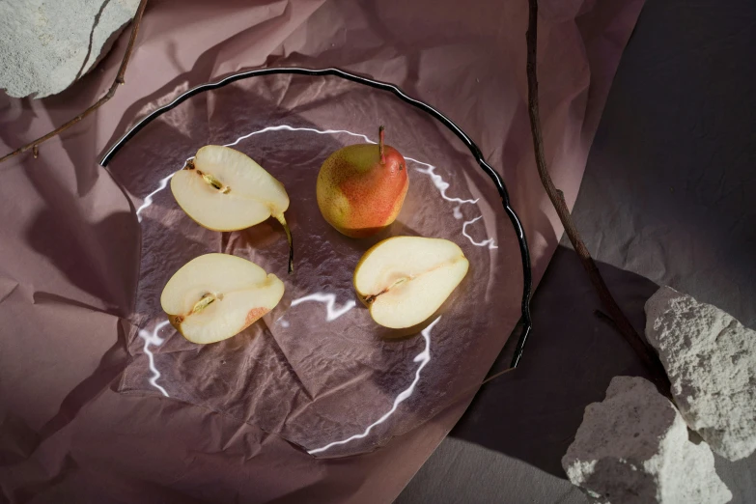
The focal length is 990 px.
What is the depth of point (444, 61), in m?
0.723
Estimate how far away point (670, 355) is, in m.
0.633
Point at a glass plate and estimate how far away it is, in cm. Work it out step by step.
Pixel: (319, 306)
Edges: (148, 115), (472, 393)
Size in pixels = sqrt((472 - 148)^2 + (393 - 115)^2) = 427 px
Real size ≈ 29.4 cm
Distance = focal length * real size / size in pixels = 990 * 29.4 / 427 = 68.2 cm
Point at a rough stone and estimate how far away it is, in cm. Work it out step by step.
Pixel: (641, 452)
Edges: (581, 425), (730, 494)
Size in pixels = sqrt((730 - 581)^2 + (494 - 425)^2) = 164 px
Real size ≈ 10.0 cm
Distance = focal length * real size / size in pixels = 990 * 10.0 / 164 = 60.4 cm
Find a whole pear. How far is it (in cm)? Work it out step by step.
Pixel: (362, 187)
Edges: (336, 228), (390, 146)
Size in pixels = sqrt((390 - 336)^2 + (228 - 146)^2) = 98 px
Real size ≈ 6.3 cm
Distance = focal length * real size / size in pixels = 990 * 6.3 / 98 = 63.6 cm
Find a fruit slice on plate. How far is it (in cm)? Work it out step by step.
Pixel: (230, 192)
Edges: (179, 170), (291, 233)
Size in pixels = sqrt((291 - 179)^2 + (233 - 170)^2) = 129 px
Real size ≈ 8.6 cm
Distance = focal length * real size / size in pixels = 990 * 8.6 / 129 = 66.0 cm
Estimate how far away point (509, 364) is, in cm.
66.6
